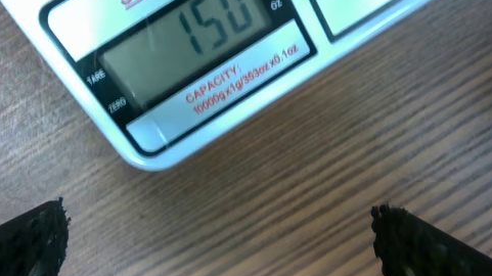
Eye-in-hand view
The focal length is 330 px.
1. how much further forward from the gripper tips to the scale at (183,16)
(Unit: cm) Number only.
3.3
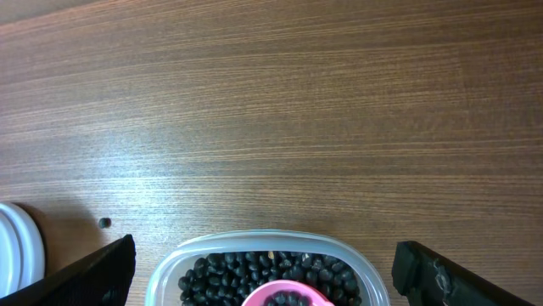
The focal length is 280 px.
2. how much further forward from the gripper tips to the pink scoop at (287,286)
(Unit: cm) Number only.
6.7
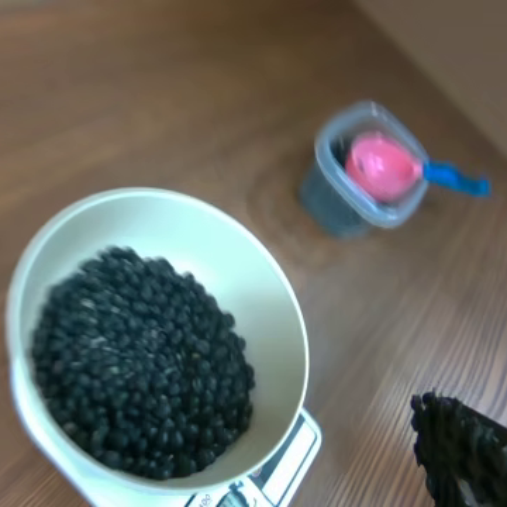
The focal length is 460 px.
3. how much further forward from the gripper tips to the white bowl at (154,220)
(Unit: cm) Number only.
19.8
